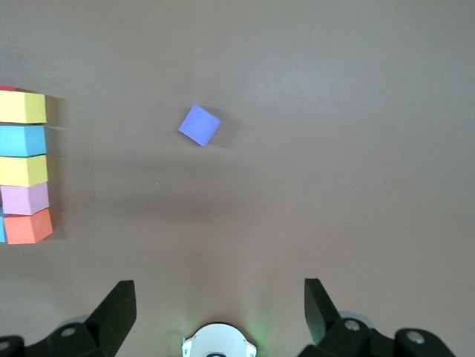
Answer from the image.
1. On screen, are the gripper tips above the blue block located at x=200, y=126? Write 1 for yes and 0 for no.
0
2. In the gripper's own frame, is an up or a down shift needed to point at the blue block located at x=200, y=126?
up
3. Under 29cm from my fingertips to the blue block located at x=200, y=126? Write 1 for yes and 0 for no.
0
